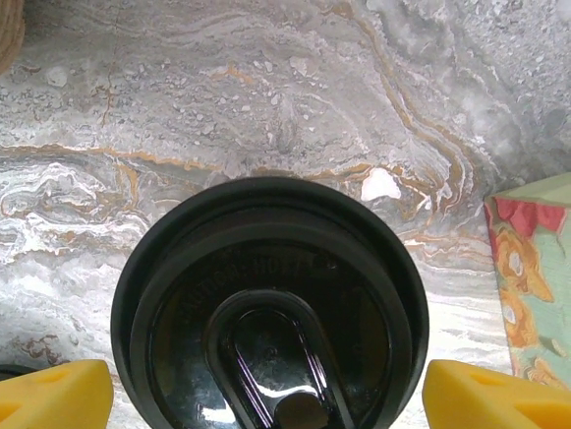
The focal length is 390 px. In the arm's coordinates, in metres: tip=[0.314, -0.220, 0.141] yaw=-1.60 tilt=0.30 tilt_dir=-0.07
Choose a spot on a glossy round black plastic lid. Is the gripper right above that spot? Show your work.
Glossy round black plastic lid: pixel (269, 363)
Going straight down, the gripper lands at: (266, 361)
Error right in the picture ≈ 0.001 m
Error up in the picture ≈ 0.000 m
Picture right, in the arm's axes = (cos(yaw), sin(yaw)) = (cos(-1.60), sin(-1.60)) = (-0.029, -1.000)
Picture up, in the arm's axes = (-sin(yaw), cos(yaw)) = (1.000, -0.029)
Move = error right · picture right + error up · picture up = 0.001 · (-0.029, -1.000) + 0.000 · (1.000, -0.029) = (0.000, -0.001) m
Target = tip + move = (0.314, -0.220) + (0.000, -0.001) = (0.314, -0.221) m
Length of the move = √(0.000² + (-0.001)²) = 0.001 m
Lined up (within 0.02 m)? 0.001 < 0.02, so yes
